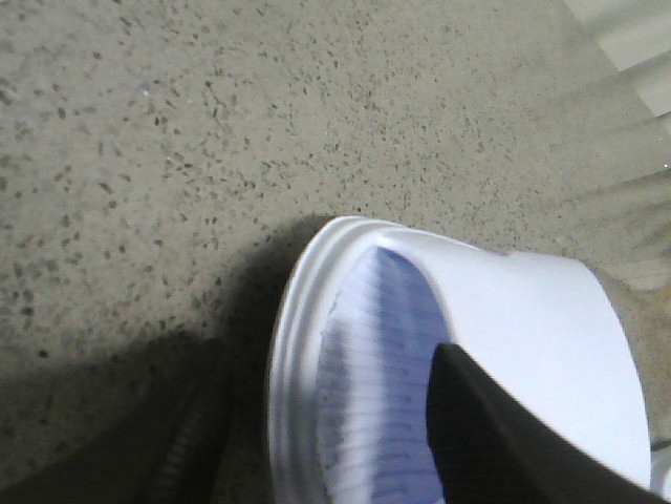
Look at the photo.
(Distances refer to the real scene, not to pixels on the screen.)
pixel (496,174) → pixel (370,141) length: 11 cm.
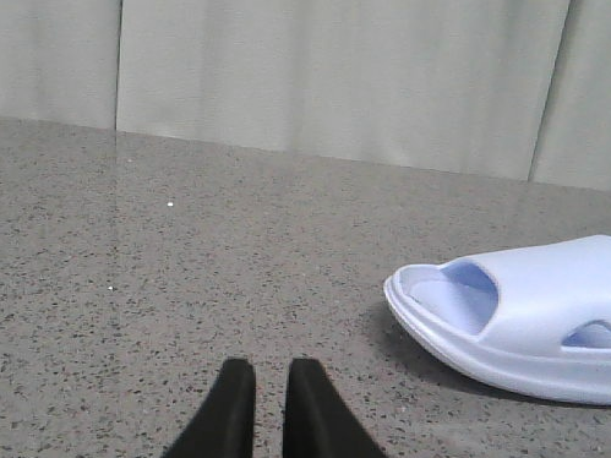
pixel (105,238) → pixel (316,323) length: 15 cm.
